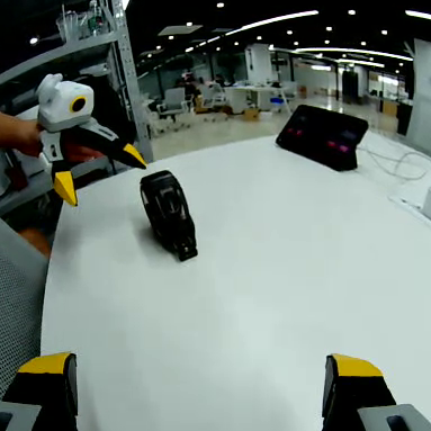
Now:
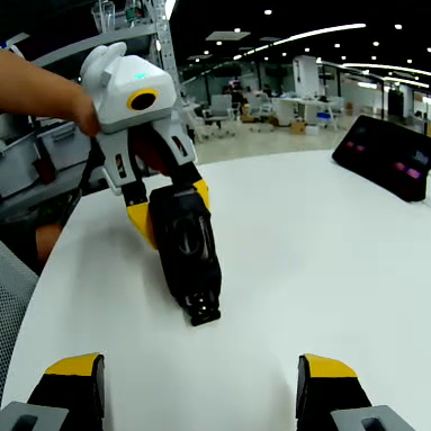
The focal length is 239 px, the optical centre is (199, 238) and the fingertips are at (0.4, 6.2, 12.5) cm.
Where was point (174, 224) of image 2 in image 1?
[162, 194]
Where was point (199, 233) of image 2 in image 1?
[178, 199]
